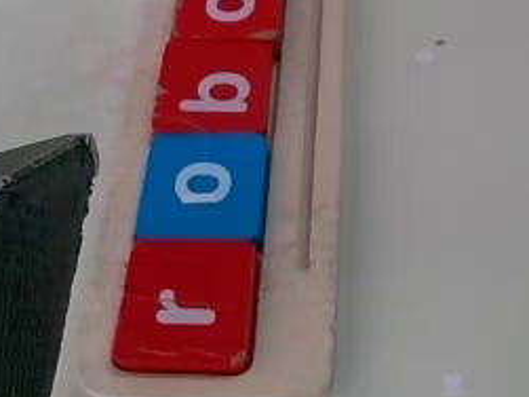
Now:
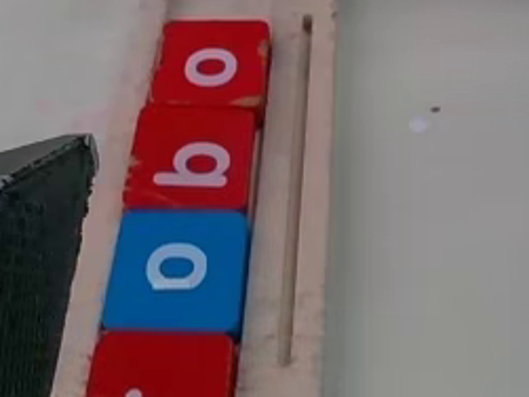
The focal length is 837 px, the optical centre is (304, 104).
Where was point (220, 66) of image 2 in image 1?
[239, 3]
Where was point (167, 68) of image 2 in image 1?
[189, 6]
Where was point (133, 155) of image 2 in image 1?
[160, 85]
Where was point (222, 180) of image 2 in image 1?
[243, 106]
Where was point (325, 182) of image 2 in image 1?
[338, 108]
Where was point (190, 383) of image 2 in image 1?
[217, 284]
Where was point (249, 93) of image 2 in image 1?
[266, 28]
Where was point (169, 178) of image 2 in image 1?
[194, 105]
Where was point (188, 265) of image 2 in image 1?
[213, 181]
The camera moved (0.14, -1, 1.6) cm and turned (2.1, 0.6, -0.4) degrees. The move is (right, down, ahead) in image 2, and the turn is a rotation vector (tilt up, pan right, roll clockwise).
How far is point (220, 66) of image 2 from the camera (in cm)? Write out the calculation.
In image 1: (239, 3)
Lens distortion: small
With the camera's turn undone = (239, 3) rotated by (-2.1, -0.6, 0.4) degrees = (231, 33)
Disparity in y = 33 − 66 = -33 px
Pixels from centre = 33 − 104 = -71 px
Depth = (focal length × move down − pixels from centre × move ahead) / disparity = (837 × (-1) − (-71) × 1.6) / (-33) = (-837 − (-113.6)) / (-33) = -723.4 / (-33) = 21.9 cm
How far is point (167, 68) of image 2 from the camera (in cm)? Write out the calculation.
In image 1: (189, 6)
Lens distortion: small
With the camera's turn undone = (189, 6) rotated by (-2.1, -0.6, 0.4) degrees = (181, 36)
Disparity in y = 36 − 68 = -32 px
Pixels from centre = 36 − 104 = -68 px
Depth = (focal length × move down − pixels from centre × move ahead) / disparity = (837 × (-1) − (-68) × 1.6) / (-32) = (-837 − (-108.8)) / (-32) = -728.2 / (-32) = 22.8 cm
